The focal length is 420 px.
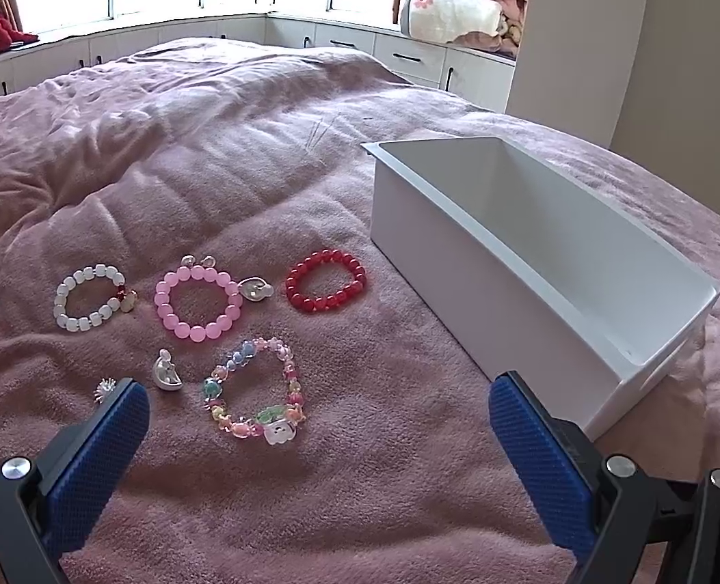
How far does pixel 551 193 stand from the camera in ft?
1.235

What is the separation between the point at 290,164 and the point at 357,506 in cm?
38.4

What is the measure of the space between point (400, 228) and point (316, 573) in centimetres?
27.1

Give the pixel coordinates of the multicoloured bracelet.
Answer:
(254,388)

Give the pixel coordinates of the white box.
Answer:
[539, 268]

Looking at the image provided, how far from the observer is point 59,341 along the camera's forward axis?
0.823 ft

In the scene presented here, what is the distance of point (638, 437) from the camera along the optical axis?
0.832ft

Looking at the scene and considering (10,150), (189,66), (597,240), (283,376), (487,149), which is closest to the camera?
(283,376)

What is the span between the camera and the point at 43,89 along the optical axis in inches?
29.22

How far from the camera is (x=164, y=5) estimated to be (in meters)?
1.928

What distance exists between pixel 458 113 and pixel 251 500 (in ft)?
2.546

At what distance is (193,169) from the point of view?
16.56 inches

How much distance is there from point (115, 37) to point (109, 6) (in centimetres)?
70.9

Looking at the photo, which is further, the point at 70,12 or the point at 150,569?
the point at 70,12

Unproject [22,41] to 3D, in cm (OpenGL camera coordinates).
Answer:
(-136.6, 100.7, -106.1)

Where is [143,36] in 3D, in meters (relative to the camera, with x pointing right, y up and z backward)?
(-0.933, 1.115, -1.413)

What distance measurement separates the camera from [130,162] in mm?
440

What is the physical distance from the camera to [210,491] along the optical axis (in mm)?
218

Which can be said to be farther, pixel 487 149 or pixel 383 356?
pixel 487 149
